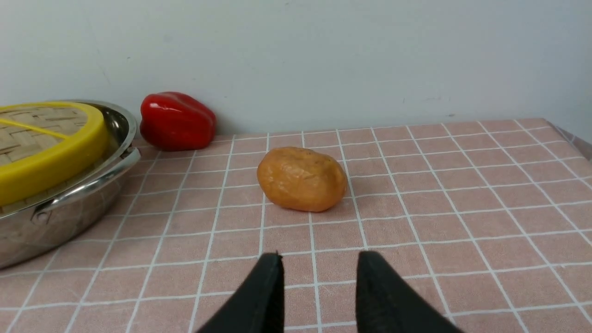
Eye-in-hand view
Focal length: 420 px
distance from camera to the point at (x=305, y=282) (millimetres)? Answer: 95 millimetres
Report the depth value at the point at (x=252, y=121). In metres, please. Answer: 0.564 metres
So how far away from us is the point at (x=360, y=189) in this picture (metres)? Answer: 0.430 metres
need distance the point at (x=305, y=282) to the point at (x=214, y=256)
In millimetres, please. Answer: 280 millimetres
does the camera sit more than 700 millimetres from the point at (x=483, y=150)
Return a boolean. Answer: False
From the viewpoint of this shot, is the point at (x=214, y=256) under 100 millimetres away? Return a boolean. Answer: False
